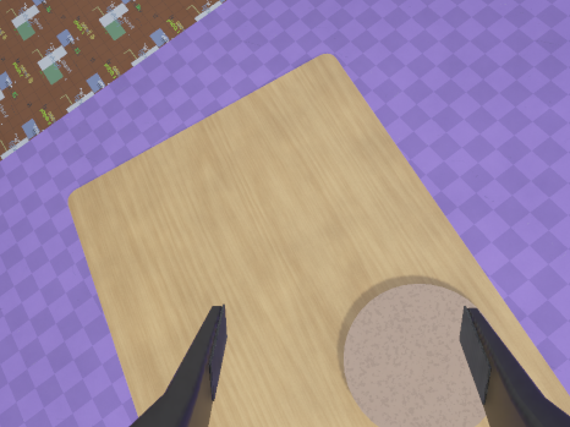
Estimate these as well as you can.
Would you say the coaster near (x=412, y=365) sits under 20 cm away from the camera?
no
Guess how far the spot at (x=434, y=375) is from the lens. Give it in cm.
Somewhere near 32.6 cm.
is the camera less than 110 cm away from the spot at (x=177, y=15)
no
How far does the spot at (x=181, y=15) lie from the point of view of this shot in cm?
About 169.5 cm from the camera.
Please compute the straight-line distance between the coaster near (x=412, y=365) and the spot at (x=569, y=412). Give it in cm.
About 8.4 cm apart.
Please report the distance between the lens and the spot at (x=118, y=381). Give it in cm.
That's 37.2 cm.
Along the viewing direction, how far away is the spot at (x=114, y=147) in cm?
44.5 cm, roughly.
